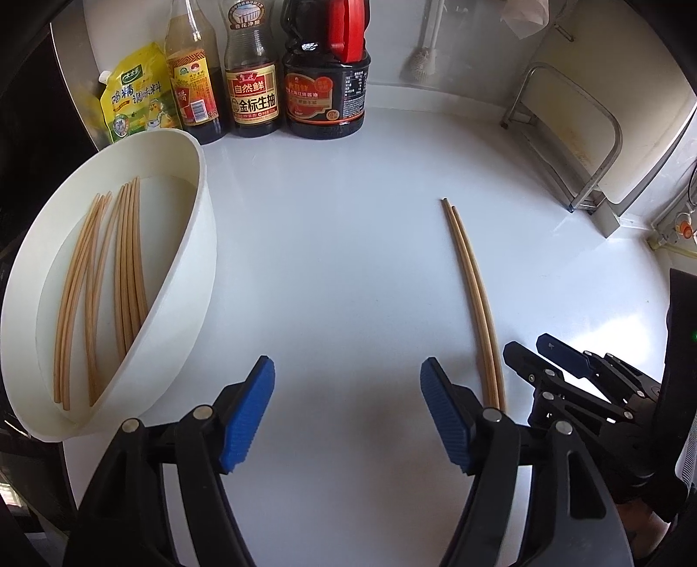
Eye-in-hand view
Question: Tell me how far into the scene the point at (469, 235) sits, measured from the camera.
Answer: 23.8 cm from the camera.

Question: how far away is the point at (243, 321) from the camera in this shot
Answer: Looks like 18.7 cm.

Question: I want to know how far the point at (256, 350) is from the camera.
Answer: Estimated at 17.9 cm.

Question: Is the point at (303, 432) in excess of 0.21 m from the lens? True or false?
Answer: False

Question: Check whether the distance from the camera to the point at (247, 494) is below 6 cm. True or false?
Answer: False

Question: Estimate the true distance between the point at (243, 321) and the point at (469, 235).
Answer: ~21.7 cm

